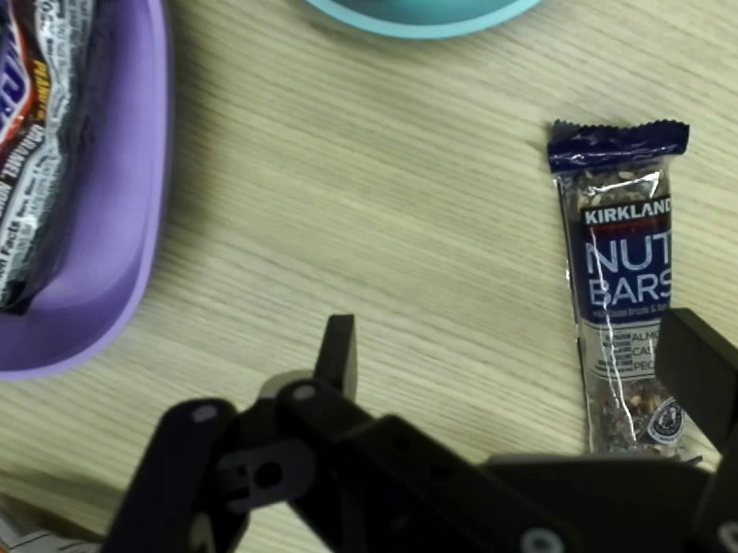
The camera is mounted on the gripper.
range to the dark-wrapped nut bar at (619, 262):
20 cm
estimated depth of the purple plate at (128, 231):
22 cm
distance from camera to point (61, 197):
20 cm
